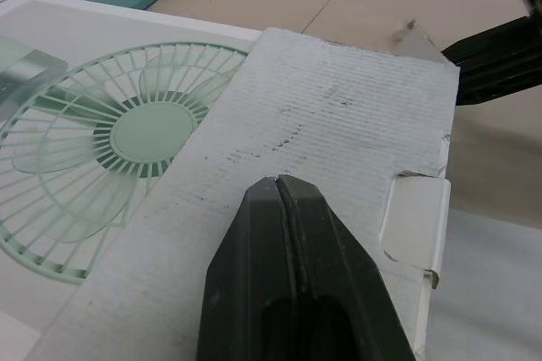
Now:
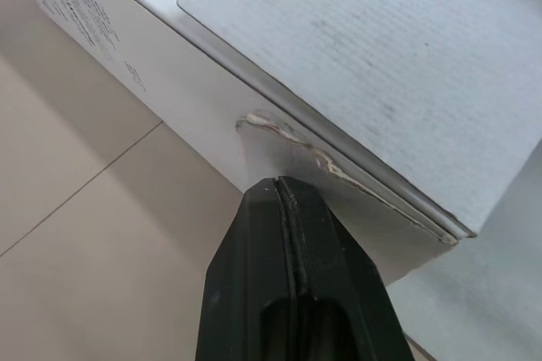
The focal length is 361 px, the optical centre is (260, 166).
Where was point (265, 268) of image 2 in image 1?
on the gripper
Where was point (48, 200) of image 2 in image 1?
out of view
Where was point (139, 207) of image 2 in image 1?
out of view
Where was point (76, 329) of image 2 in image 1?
out of view
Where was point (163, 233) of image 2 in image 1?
out of view
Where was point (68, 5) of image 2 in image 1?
out of view
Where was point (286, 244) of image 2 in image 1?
on the gripper
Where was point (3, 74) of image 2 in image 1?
out of view
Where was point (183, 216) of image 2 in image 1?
out of view
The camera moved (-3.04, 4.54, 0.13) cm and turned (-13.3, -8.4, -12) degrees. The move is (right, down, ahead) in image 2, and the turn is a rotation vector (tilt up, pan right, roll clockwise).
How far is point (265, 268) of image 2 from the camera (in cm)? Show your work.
In image 1: it moves with the camera, so can't triangulate
Depth by eye: about 6.2 cm
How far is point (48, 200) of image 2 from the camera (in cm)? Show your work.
In image 1: out of view, so can't triangulate
Depth by eye: about 16.9 cm
